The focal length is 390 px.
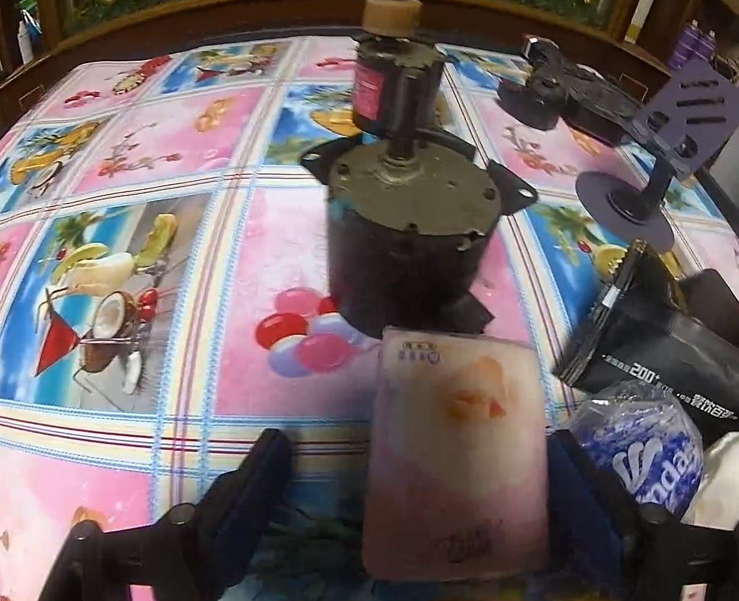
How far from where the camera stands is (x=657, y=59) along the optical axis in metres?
0.876

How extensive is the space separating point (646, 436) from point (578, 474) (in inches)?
1.47

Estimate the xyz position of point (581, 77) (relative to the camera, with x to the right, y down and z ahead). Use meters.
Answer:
(0.202, -0.230, 0.295)

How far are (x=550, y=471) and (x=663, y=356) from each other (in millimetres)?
70

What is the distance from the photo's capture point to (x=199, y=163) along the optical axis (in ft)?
0.714

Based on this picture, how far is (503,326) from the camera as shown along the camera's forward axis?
157mm

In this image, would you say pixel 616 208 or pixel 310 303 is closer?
pixel 310 303

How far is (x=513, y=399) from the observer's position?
112mm

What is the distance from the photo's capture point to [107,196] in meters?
0.202

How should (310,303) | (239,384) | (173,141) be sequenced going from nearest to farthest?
(239,384), (310,303), (173,141)

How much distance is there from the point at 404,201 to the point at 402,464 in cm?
7.6

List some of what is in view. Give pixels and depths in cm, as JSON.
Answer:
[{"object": "gathered black packet", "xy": [681, 364], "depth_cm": 11.1}, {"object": "pink tissue pack", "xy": [456, 459], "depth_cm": 10.0}]

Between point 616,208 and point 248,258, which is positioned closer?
point 248,258

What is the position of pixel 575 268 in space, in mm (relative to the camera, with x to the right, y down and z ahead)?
(108, -19, 182)

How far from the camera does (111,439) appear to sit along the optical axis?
0.392 ft

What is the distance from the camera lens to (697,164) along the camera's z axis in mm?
152

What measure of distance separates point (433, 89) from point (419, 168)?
0.140 meters

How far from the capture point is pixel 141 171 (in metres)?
0.215
